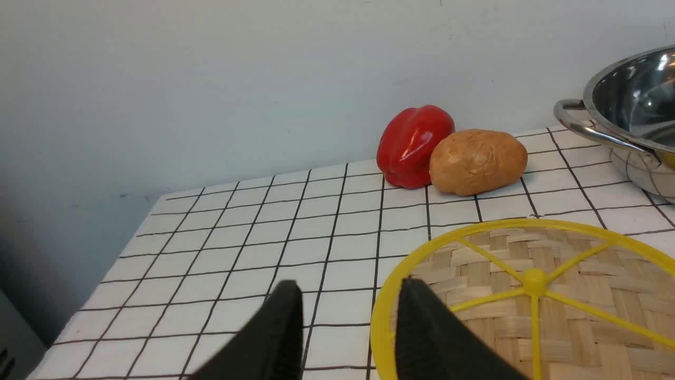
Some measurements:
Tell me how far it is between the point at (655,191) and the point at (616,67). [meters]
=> Around 0.155 m.
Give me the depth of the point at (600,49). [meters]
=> Roughly 0.535 m from the viewpoint.
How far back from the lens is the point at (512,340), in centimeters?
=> It's about 28.4 cm away.
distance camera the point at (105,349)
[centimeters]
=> It's 40.1 cm away.
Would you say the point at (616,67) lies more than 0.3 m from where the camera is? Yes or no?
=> yes
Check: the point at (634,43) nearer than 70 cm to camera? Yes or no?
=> yes
